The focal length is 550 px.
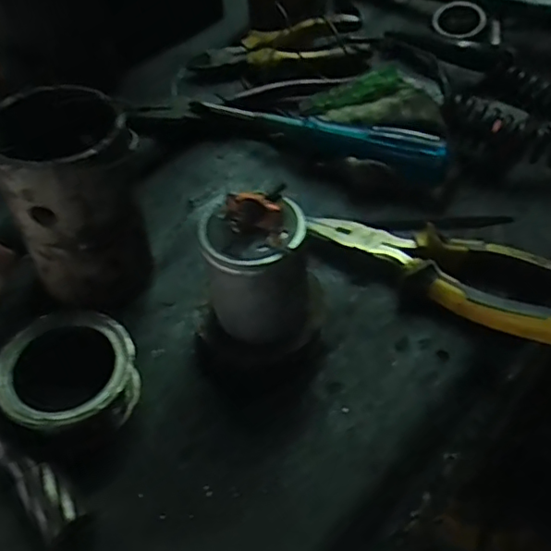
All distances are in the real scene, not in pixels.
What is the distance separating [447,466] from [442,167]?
197 mm

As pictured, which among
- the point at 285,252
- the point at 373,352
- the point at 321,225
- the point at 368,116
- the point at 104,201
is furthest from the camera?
the point at 368,116

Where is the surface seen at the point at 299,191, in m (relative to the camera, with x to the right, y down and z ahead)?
(0.017, -0.061, 0.403)

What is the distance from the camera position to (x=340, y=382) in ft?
0.967

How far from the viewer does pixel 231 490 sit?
0.867 ft

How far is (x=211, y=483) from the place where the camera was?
26.6 centimetres

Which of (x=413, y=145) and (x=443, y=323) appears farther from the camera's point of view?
(x=413, y=145)

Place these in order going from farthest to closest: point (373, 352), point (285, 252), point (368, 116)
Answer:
point (368, 116) > point (373, 352) > point (285, 252)

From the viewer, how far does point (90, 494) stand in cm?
25.5

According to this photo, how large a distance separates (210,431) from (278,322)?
0.066 m

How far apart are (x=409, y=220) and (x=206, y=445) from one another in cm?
20.2

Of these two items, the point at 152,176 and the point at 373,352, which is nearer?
the point at 373,352

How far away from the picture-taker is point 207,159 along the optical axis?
425 mm

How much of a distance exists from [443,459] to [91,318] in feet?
0.634

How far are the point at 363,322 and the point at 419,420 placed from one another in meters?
0.067

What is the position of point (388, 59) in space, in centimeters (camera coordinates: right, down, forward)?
(10.2, -19.4, 49.9)

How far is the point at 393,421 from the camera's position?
0.897ft

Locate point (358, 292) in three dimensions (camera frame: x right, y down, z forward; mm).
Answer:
(50, 10, 334)

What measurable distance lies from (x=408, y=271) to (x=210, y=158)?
189 millimetres

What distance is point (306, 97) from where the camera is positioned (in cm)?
44.4

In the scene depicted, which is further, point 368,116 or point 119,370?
point 368,116

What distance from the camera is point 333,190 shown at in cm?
39.8

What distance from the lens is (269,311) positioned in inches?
10.68
